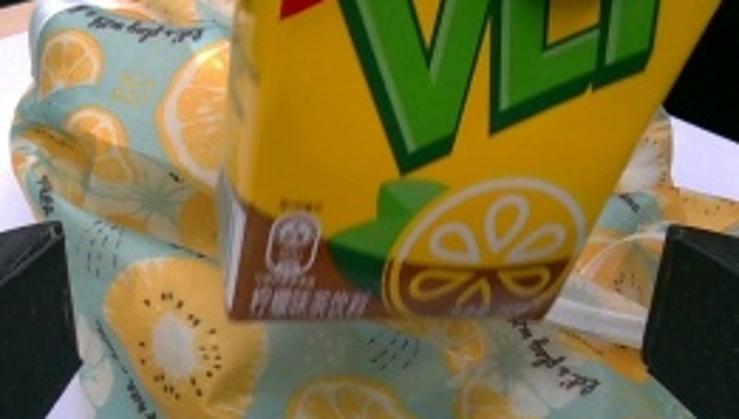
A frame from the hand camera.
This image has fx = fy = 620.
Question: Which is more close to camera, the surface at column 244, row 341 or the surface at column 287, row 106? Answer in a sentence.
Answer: Depth-wise, of the surface at column 244, row 341 and the surface at column 287, row 106, the nearer is the surface at column 287, row 106.

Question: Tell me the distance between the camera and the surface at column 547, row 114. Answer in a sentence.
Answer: Seen from the camera, the surface at column 547, row 114 lies at a depth of 9.5 centimetres.

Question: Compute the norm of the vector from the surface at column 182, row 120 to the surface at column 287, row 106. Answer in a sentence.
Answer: The vector from the surface at column 182, row 120 to the surface at column 287, row 106 has a length of 8.2 centimetres.

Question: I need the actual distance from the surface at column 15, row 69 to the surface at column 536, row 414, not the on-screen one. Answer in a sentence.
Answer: A string stretched from the surface at column 15, row 69 to the surface at column 536, row 414 would measure 34.9 centimetres.

